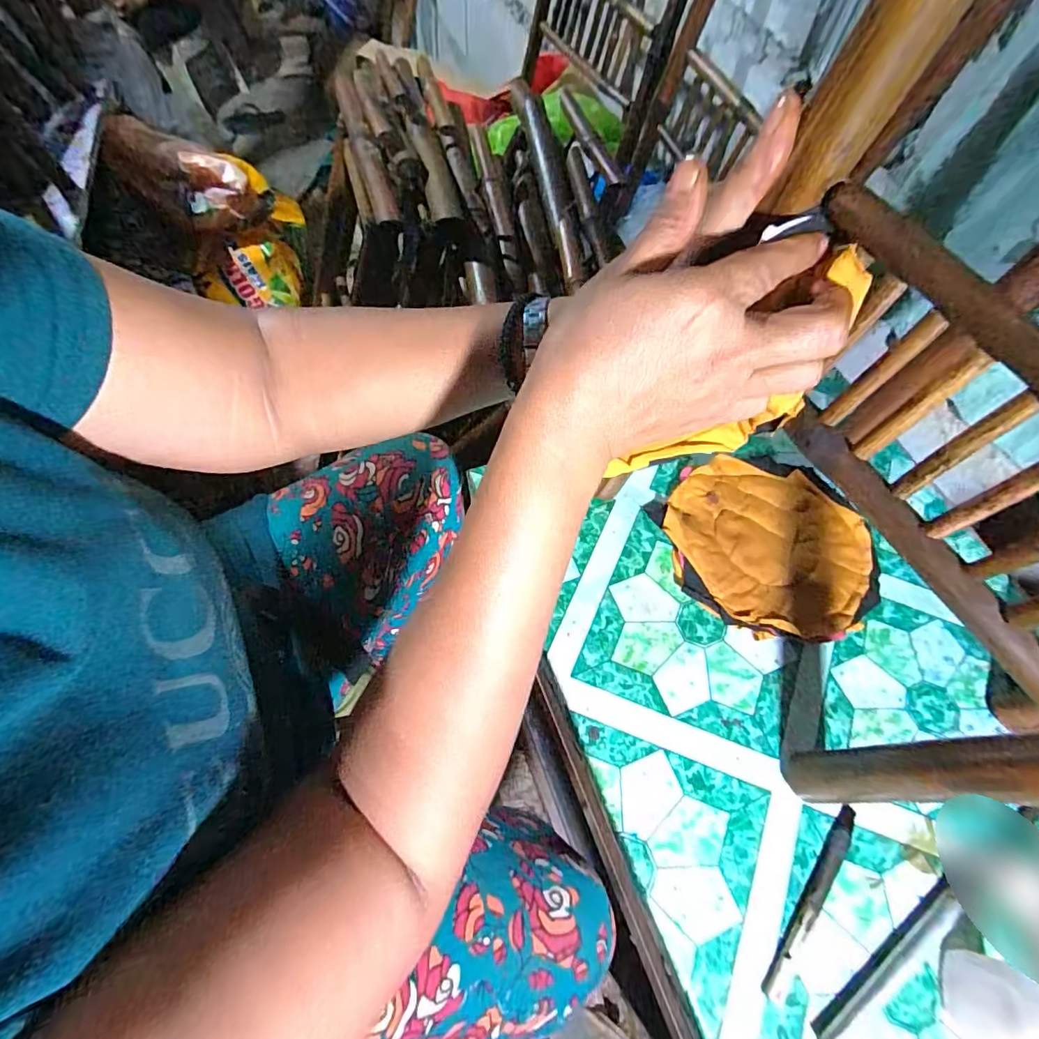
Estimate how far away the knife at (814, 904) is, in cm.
32.9
